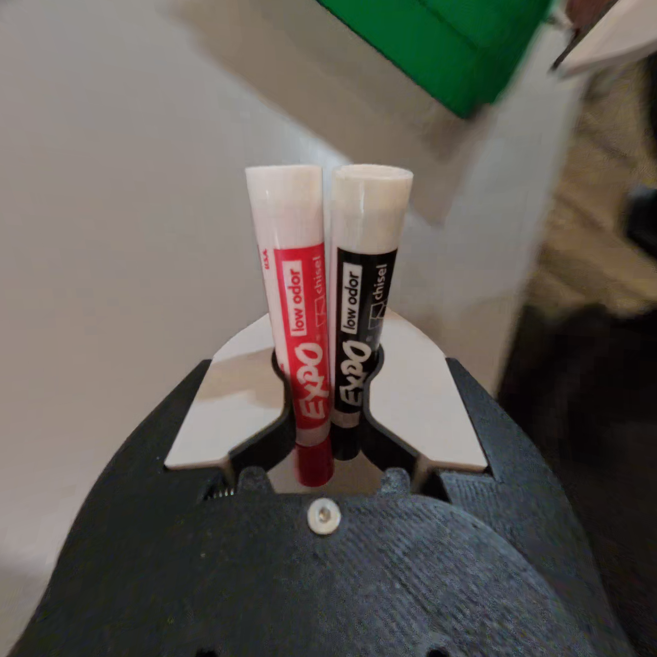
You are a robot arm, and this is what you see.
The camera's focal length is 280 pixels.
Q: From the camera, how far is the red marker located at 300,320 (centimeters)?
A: That's 7.7 cm.
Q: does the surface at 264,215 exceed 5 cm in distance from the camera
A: yes
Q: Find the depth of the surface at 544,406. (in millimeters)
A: About 264 mm from the camera.
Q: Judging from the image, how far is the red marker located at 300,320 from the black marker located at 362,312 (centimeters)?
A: ~1.8 cm
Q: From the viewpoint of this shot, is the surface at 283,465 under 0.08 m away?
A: no
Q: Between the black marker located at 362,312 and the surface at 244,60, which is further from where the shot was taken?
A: the surface at 244,60
